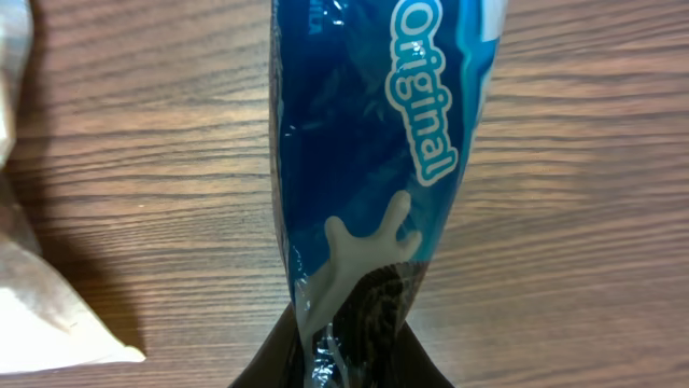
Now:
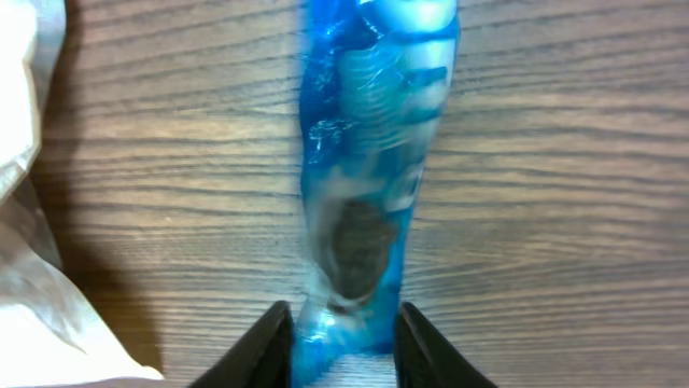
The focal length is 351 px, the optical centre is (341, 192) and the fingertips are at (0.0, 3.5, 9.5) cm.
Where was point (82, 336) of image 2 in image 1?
[65, 318]
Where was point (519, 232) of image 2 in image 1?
[459, 193]
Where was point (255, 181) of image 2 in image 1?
[219, 164]
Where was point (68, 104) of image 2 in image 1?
[38, 103]
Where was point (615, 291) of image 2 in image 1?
[546, 240]
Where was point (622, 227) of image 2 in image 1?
[547, 182]
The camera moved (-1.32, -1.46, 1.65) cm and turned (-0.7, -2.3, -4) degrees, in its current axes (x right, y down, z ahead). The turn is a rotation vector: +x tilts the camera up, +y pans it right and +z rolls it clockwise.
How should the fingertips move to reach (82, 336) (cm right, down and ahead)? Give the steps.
Same point in image 1: (65, 318)
Lens distortion: small
Corrected for the turn = (65, 318) rotated by (0.7, 2.3, 4) degrees = (81, 291)
Disparity in y = 291 - 336 = -45 px
Pixels from centre = 291 - 192 = 99 px
Depth = (focal length · move down - pixels from centre · move ahead) / disparity = (351 · (-1.46) - 99 · 1.65) / (-45) = (-512.46 - 163.35) / (-45) = -675.81 / (-45) = 15.0 cm
Right of the camera ≈ -11.2 cm
Down from the camera ≈ 6.3 cm
From the fingertips = (right, down, depth) - fingertips = (-11.2, 6.3, 15.0) - (0.0, 3.5, 9.5) = (-11.2, 2.8, 5.5) cm
Between the fingers? no
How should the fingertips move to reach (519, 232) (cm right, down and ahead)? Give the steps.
Same point in image 1: (459, 193)
Lens distortion: small
Corrected for the turn = (459, 193) rotated by (0.7, 2.3, 4) degrees = (475, 198)
Disparity in x = 475 - 519 = -44 px
Pixels from centre = 475 - 341 = 134 px
Depth = (focal length · move right - pixels from centre · move ahead) / disparity = (351 · (-1.32) - 134 · 1.65) / (-44) = (-463.32 - 221.1) / (-44) = -684.42 / (-44) = 15.6 cm
Right of the camera = (x - centre x) · depth / focal length = (519 - 341) · 15.6 / 351 = 7.9 cm
Down from the camera = (y - centre y) · depth / focal length = (232 - 192) · 15.6 / 351 = 1.8 cm
From the fingertips = (right, down, depth) - fingertips = (7.9, 1.8, 15.6) - (0.0, 3.5, 9.5) = (7.9, -1.7, 6.1) cm
Between the fingers? no
